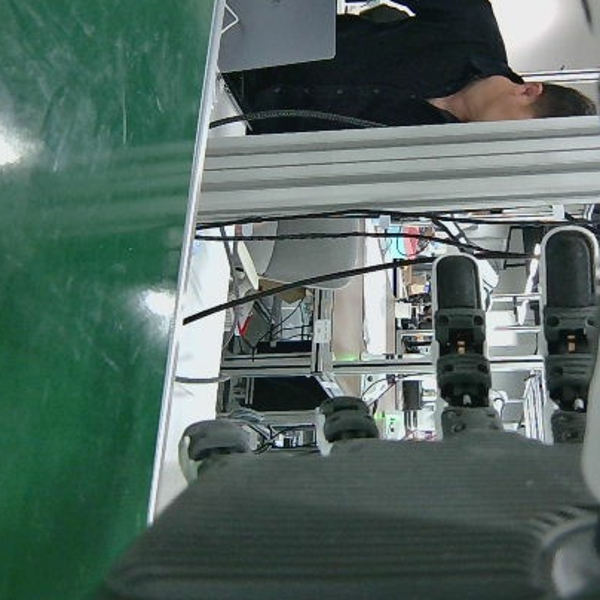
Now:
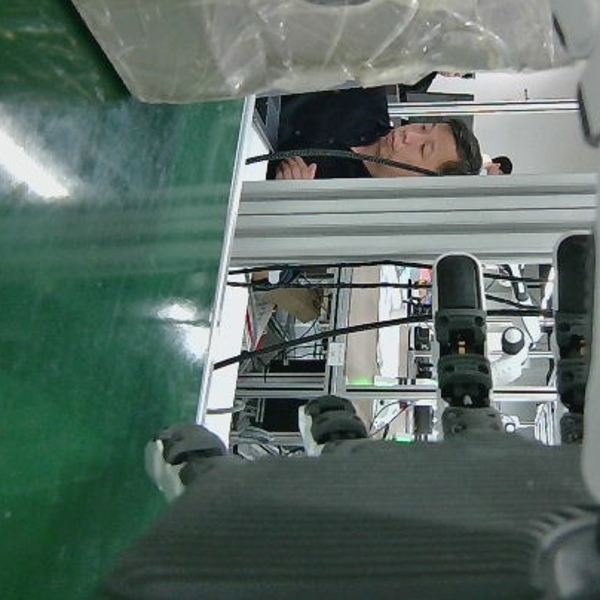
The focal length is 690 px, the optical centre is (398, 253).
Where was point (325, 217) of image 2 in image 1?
[300, 169]
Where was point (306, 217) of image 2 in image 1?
[281, 169]
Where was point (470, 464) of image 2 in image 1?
on the gripper
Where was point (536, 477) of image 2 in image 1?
on the gripper
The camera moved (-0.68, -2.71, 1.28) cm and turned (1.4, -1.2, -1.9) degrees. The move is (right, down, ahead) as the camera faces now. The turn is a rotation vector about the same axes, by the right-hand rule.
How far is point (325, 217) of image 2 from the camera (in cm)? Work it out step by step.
Match in image 1: (300, 169)
Lens distortion: small
Without the rotation = (300, 169) rotated by (-1.4, 1.2, 1.9) degrees = (317, 183)
Parallax in y = 183 - 217 = -34 px
Pixels from centre = 183 - 253 = -70 px
Depth = (focal length * move down - pixels from centre * move ahead) / parallax = (690 * (-2.71) - (-70) * 1.28) / (-34) = (-1869.9 - (-89.6)) / (-34) = -1780.3 / (-34) = 52.4 cm
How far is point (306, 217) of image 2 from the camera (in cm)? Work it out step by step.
Match in image 1: (281, 169)
Lens distortion: small
Without the rotation = (281, 169) rotated by (-1.4, 1.2, 1.9) degrees = (299, 183)
Parallax in y = 183 - 217 = -34 px
Pixels from centre = 183 - 253 = -70 px
Depth = (focal length * move down - pixels from centre * move ahead) / parallax = (690 * (-2.71) - (-70) * 1.28) / (-34) = (-1869.9 - (-89.6)) / (-34) = -1780.3 / (-34) = 52.4 cm
